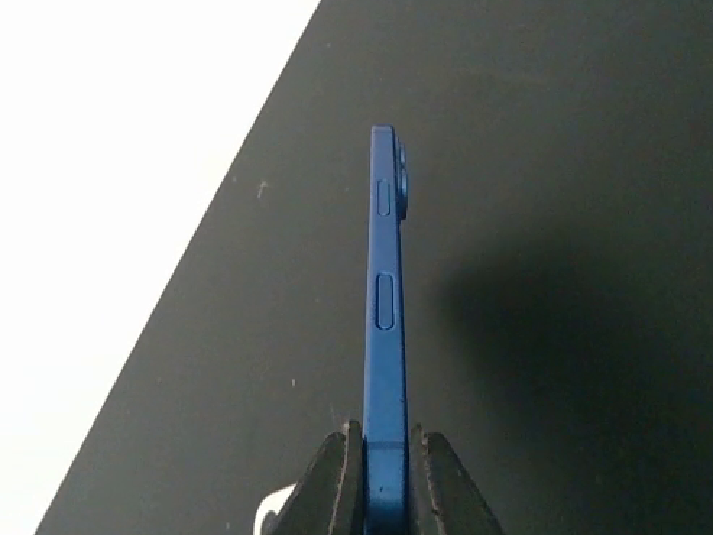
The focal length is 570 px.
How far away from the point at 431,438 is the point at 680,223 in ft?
0.361

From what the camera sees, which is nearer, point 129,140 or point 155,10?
point 155,10

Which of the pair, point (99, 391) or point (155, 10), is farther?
point (99, 391)

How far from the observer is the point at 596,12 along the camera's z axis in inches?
7.96

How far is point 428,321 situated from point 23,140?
34.7 cm

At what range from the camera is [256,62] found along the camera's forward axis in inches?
17.53

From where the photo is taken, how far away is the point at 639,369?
152 mm

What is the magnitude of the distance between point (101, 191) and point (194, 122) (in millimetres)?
91

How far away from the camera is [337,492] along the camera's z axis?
7.4 centimetres

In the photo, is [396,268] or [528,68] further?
[528,68]

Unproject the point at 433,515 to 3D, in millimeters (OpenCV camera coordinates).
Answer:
(9, 31, 70)

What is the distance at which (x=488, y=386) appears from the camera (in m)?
0.191

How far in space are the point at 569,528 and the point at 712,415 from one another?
0.049 m

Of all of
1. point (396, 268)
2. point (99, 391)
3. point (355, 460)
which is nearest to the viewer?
point (355, 460)

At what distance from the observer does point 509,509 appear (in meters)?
0.169

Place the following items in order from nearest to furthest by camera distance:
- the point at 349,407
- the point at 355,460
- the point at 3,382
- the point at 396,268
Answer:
the point at 355,460, the point at 396,268, the point at 349,407, the point at 3,382

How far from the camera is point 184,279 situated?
0.469 metres

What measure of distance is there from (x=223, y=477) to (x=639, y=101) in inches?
10.91

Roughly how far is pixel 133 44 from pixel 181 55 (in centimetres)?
3.3

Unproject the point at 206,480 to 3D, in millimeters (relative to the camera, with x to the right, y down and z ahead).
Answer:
(-88, 125, 336)

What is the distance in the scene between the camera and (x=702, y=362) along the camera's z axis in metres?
0.140

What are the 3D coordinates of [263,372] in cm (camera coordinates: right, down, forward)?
(-5.1, 5.8, 32.0)

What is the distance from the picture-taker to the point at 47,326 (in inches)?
19.72
